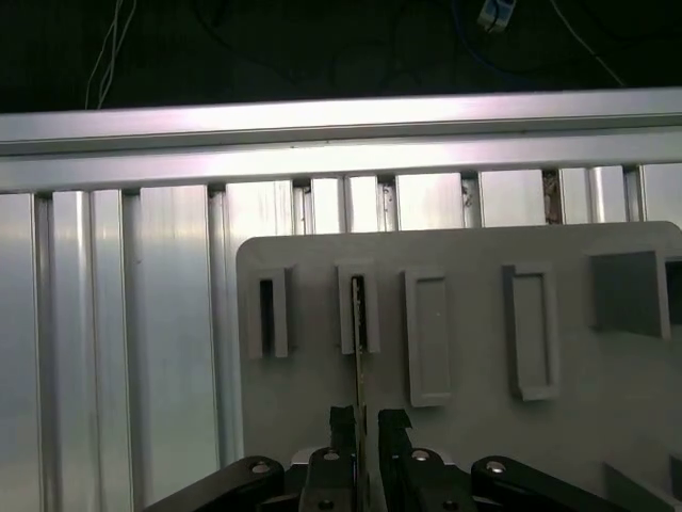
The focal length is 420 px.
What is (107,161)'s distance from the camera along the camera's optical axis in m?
0.196

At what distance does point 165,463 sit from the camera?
7.49 inches

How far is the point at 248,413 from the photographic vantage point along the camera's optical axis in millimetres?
186

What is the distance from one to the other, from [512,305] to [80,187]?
20.3cm

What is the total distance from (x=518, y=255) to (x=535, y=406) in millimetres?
69

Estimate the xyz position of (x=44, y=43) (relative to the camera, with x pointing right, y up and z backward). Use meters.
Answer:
(-0.728, 0.541, -1.031)

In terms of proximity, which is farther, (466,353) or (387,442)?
(466,353)

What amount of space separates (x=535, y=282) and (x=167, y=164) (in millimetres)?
174

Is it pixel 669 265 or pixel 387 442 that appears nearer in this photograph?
pixel 387 442

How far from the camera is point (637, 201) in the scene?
0.670ft

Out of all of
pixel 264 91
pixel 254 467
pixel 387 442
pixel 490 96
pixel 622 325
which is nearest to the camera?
pixel 254 467

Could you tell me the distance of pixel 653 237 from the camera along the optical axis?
0.640 feet

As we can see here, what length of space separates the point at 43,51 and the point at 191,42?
14.42 inches

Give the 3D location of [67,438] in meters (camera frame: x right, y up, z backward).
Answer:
(-0.123, -0.080, -0.189)

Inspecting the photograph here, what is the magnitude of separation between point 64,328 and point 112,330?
0.022 metres

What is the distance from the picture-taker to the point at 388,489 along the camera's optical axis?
0.122m

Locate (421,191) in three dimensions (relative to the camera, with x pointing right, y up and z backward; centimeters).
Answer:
(3.9, 3.3, -19.9)

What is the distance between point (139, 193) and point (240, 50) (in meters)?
0.978

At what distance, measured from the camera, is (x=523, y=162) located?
7.93 inches

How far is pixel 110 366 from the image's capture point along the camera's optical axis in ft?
0.629

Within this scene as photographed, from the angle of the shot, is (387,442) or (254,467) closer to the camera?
(254,467)

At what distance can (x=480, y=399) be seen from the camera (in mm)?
188

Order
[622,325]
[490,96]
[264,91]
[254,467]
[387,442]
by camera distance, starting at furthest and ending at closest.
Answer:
[264,91] → [490,96] → [622,325] → [387,442] → [254,467]
